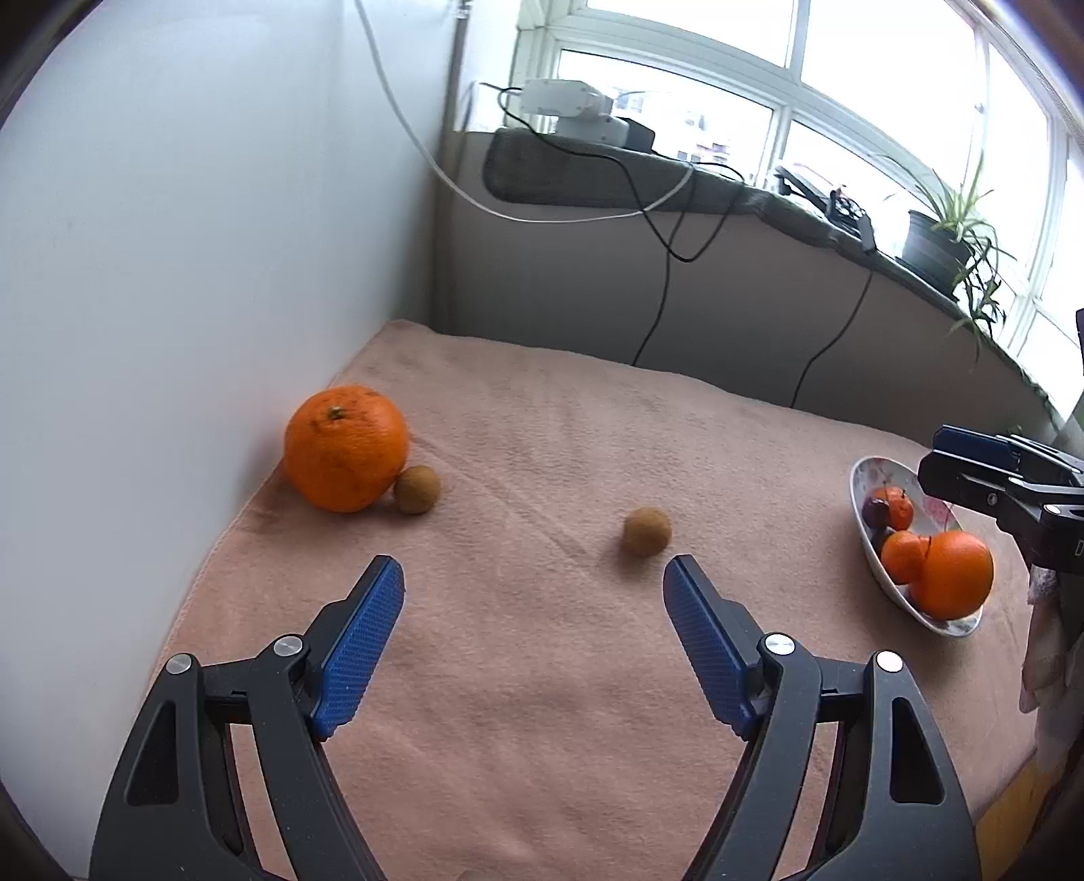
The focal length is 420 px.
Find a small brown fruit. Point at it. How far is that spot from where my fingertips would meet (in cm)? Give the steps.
Where the fingertips would meet: at (533, 560), depth ~ 13.1 cm
Small brown fruit: at (417, 488), depth ~ 21.5 cm
Forward = object depth - fingertip depth = 21.5 - 13.1 = 8.4 cm
Right of the fingertips ~ -6.2 cm
Down from the fingertips ~ -1.5 cm
Distance = sqrt(forward**2 + right**2 + down**2) = sqrt(8.4**2 + (-6.2)**2 + (-1.5)**2) = 10.5 cm
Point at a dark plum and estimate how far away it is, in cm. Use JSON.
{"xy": [875, 512], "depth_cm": 22.7}
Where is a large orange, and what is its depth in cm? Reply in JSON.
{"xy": [345, 446], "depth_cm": 18.9}
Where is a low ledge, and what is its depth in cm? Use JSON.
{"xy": [644, 182], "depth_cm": 36.8}
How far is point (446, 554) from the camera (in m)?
0.206
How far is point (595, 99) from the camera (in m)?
0.332
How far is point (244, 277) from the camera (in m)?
0.156
